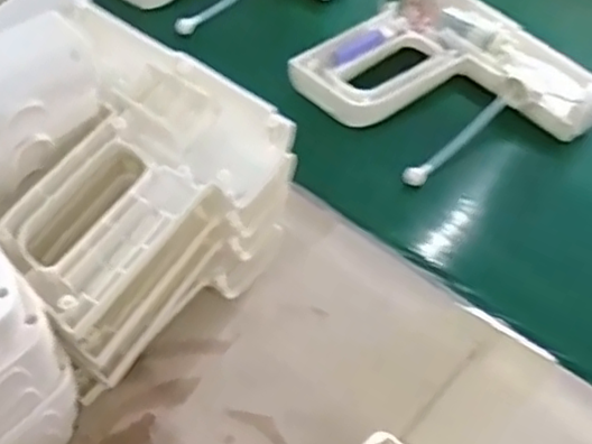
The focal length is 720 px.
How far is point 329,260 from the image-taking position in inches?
20.99

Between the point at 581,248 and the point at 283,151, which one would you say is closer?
the point at 283,151

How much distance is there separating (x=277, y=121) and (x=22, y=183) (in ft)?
0.531

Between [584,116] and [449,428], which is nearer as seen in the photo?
[449,428]

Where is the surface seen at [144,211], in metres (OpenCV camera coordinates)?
(-0.090, -0.006, 0.420)

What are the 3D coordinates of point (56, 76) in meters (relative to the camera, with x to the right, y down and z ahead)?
(-0.136, -0.082, 0.404)

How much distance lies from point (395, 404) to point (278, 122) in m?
0.197

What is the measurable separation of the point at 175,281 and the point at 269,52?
35.0 cm

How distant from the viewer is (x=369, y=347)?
50.0cm

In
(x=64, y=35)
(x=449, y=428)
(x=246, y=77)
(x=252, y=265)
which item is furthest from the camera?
(x=246, y=77)

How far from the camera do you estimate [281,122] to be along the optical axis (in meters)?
0.443

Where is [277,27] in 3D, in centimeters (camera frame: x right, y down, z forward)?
(-2.0, -19.1, 72.8)

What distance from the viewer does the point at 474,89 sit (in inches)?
25.99

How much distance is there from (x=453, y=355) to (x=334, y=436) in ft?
0.324

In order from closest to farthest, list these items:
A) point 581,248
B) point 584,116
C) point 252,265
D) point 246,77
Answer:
point 252,265 < point 584,116 < point 246,77 < point 581,248

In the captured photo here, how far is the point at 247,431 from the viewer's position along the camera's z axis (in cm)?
45.8

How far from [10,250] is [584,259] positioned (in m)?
0.937

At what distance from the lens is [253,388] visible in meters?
0.476

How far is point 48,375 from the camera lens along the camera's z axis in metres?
0.362

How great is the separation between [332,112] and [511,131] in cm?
15.4

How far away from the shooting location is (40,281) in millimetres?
398

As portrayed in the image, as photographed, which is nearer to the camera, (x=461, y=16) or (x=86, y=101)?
(x=86, y=101)

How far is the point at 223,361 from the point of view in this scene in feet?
1.587
